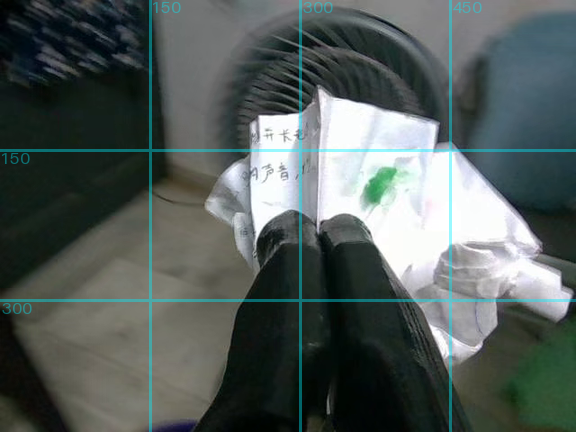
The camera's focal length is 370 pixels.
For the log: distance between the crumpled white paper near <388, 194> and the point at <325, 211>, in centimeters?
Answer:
They're about 2.7 cm apart.
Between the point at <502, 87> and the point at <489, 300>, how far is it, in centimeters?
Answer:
Roughly 94.0 cm.
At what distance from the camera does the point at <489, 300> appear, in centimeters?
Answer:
It's about 11.6 cm away.
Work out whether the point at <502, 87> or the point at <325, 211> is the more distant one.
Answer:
The point at <502, 87>, I'd say.
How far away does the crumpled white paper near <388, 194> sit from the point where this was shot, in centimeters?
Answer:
About 12.8 cm from the camera.
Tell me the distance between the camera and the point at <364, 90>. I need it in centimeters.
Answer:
36.4 cm, roughly.
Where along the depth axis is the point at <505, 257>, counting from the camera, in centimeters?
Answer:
Depth: 12.0 cm.
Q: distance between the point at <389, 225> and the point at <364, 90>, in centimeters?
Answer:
Looks like 27.1 cm.
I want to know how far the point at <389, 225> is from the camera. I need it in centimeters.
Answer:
Maybe 12.8 cm.
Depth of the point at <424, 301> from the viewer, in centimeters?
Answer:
It's about 12.1 cm away.
